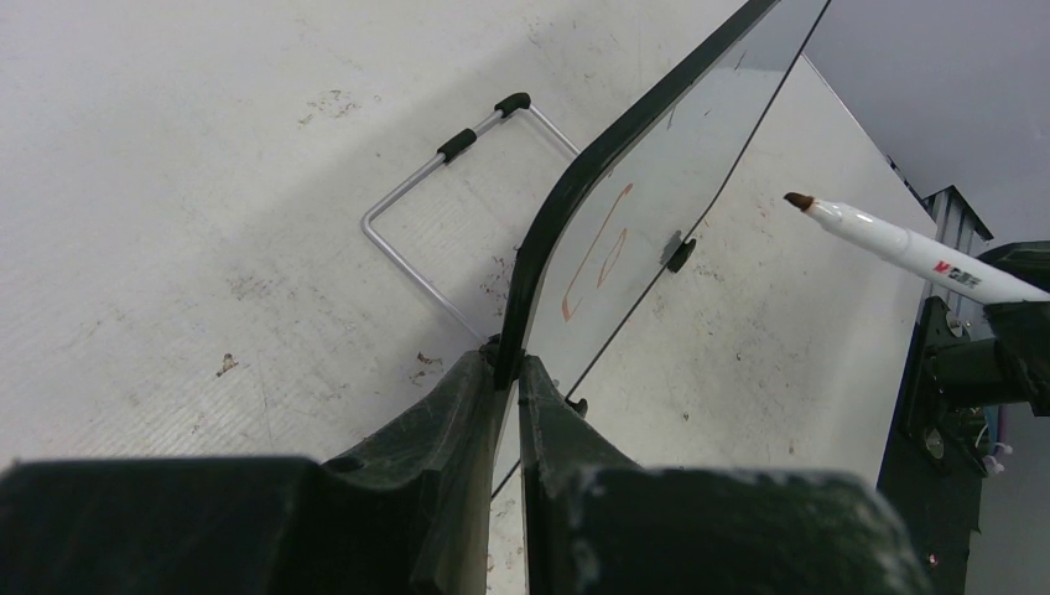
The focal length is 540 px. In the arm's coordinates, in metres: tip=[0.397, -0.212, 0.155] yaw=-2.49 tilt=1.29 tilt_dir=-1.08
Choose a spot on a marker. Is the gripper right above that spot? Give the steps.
Marker: at (904, 248)
Going straight down, the gripper lands at: (375, 427)
Error right in the image ≈ 0.085 m
Error up in the image ≈ 0.027 m
Image right, in the arm's axes = (cos(yaw), sin(yaw)) = (cos(-2.49), sin(-2.49)) = (-0.795, -0.606)
Image up, in the arm's axes = (-sin(yaw), cos(yaw)) = (0.606, -0.795)
Move = error right × image right + error up × image up = 0.085 × (-0.795, -0.606) + 0.027 × (0.606, -0.795) = (-0.051, -0.073) m
Target = tip + move = (0.397, -0.212) + (-0.051, -0.073) = (0.346, -0.285) m
Length of the move = √((-0.051)² + (-0.073)²) = 0.089 m
Lined up (within 0.02 m)? 0.089 ≥ 0.02, so no
